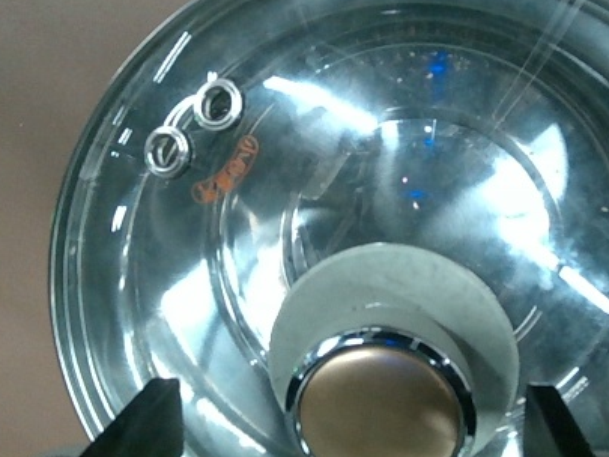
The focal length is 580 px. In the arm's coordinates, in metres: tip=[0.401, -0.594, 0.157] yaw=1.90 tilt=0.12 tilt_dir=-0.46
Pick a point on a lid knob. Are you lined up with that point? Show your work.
Lid knob: at (379, 411)
Where the gripper would land: (354, 414)
Error right in the picture ≈ 0.011 m
Error up in the picture ≈ 0.020 m
Picture right, in the arm's axes = (cos(yaw), sin(yaw)) = (cos(1.90), sin(1.90)) = (-0.323, 0.946)
Picture up, in the arm's axes = (-sin(yaw), cos(yaw)) = (-0.946, -0.323)
Move = error right × picture right + error up × picture up = 0.011 × (-0.323, 0.946) + 0.020 × (-0.946, -0.323) = (-0.022, 0.004) m
Target = tip + move = (0.401, -0.594) + (-0.022, 0.004) = (0.379, -0.590) m
Length of the move = √((-0.022)² + 0.004²) = 0.022 m
Lined up (within 0.02 m)? 0.022 ≥ 0.02, so no
